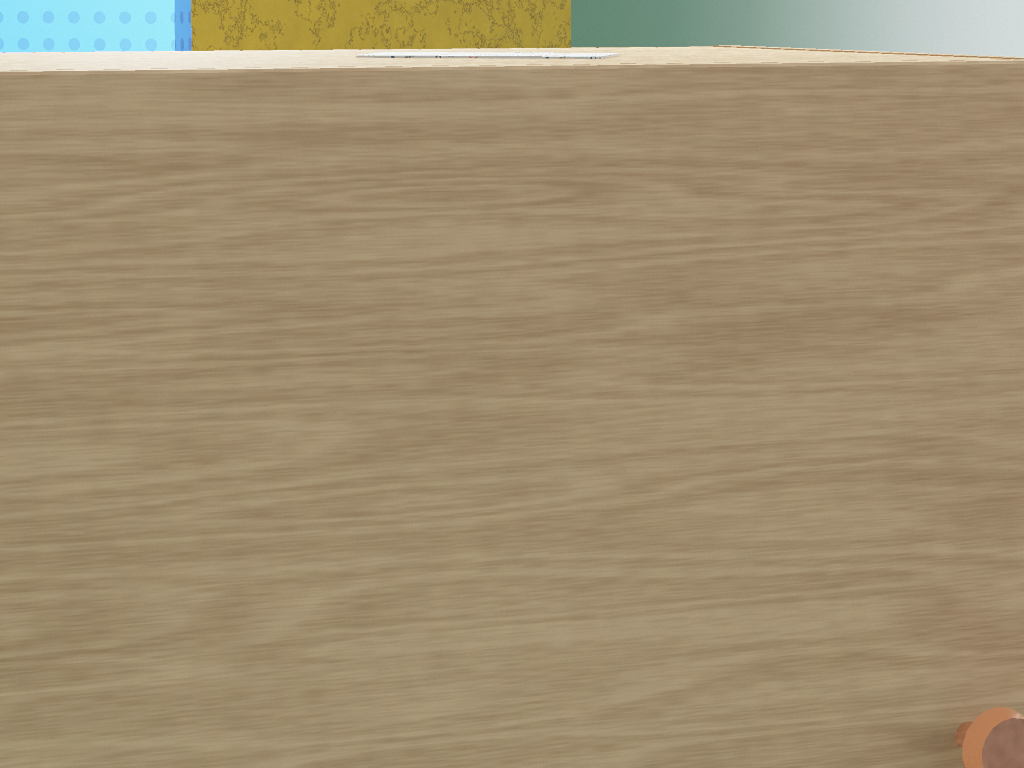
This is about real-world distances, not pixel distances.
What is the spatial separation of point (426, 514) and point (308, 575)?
0.043 metres

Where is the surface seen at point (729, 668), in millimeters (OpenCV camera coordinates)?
(72, 94, 1095)

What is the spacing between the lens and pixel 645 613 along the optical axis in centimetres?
108.0

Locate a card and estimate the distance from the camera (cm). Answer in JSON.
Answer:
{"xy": [487, 55], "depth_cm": 114.6}

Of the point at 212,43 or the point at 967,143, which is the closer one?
the point at 967,143

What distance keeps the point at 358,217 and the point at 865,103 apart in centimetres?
18.3

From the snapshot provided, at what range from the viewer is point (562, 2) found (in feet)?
22.252

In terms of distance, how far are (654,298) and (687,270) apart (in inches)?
0.58

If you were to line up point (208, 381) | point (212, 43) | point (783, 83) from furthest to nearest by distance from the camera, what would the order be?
point (212, 43), point (783, 83), point (208, 381)

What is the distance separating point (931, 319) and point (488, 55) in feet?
0.587

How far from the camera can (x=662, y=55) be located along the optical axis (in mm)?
1185

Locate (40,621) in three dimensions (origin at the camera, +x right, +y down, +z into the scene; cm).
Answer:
(-14.2, 7.2, 99.5)

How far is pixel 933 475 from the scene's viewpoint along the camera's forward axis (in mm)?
1119

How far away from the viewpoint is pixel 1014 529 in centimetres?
113.5

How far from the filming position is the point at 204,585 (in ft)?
3.332

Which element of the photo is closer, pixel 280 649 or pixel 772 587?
pixel 280 649

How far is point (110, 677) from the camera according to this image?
1.006 m

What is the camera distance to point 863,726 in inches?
44.05
